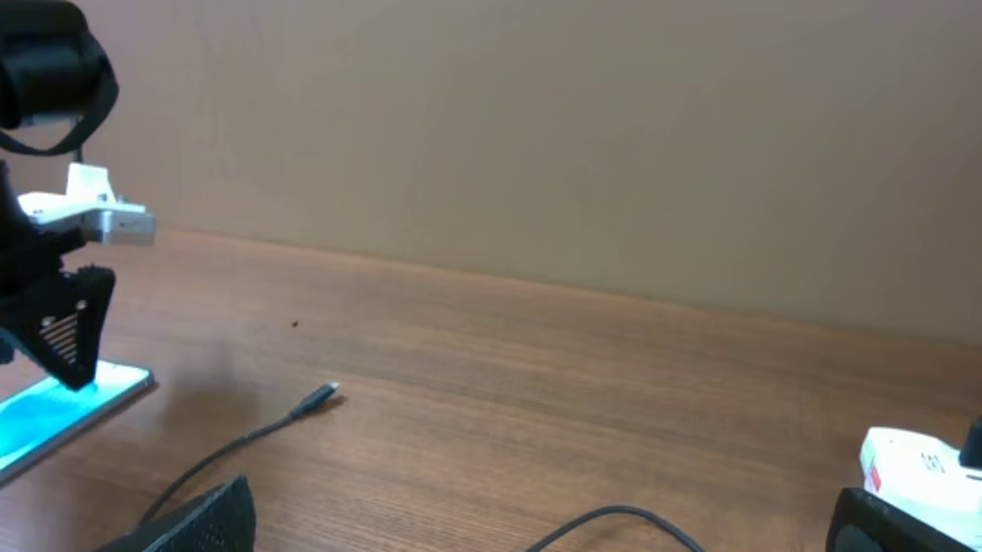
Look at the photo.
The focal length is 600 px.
- Identify whether the phone is left or right of the gripper in the image.
[1] right
[2] left
- 2
- Estimate the distance between the camera and the phone.
[1] 387mm
[2] 177mm
- 1
